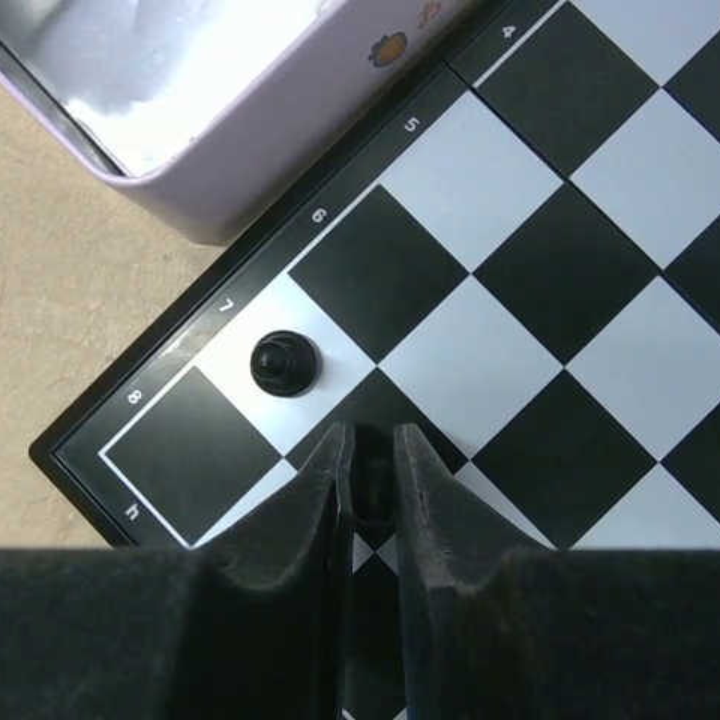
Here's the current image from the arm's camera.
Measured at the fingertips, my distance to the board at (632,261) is 7.4 centimeters.
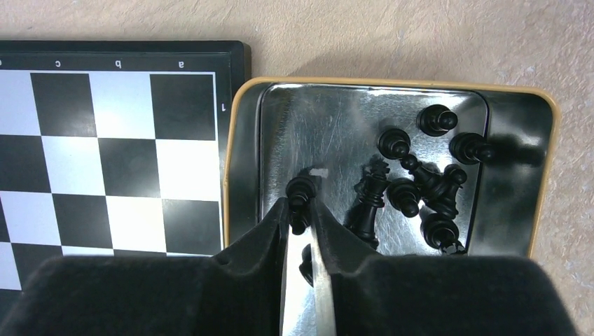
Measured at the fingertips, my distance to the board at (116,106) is 10.2 centimeters.
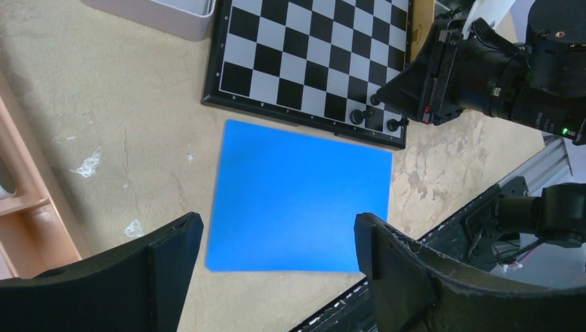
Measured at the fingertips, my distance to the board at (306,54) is 26.1 centimeters.
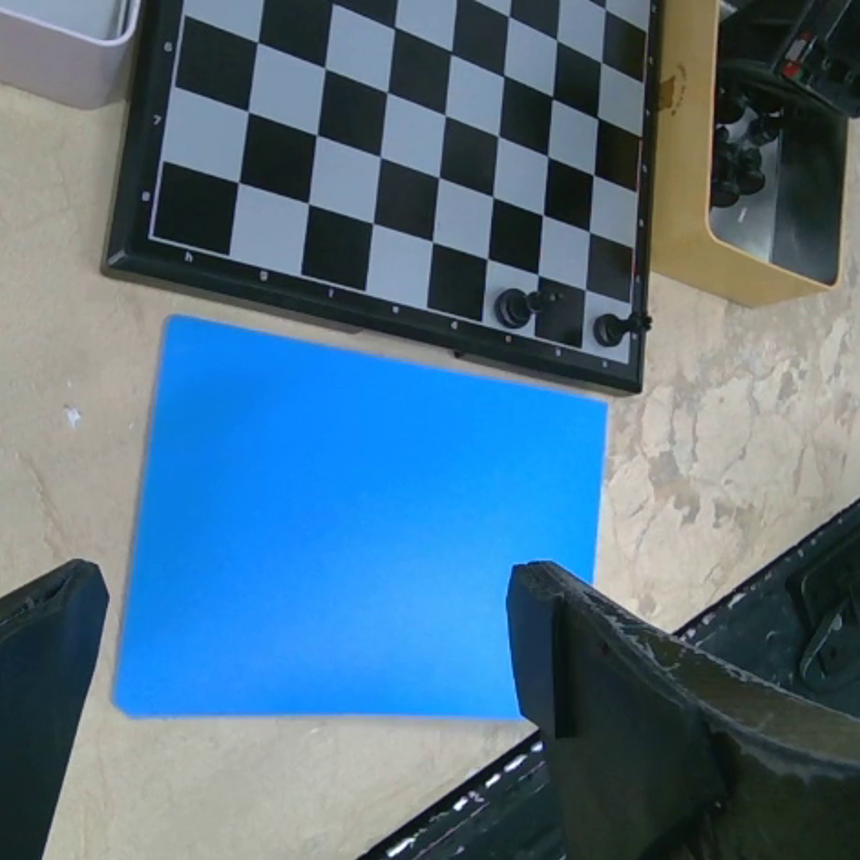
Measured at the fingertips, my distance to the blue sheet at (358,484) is 20.2 centimeters.
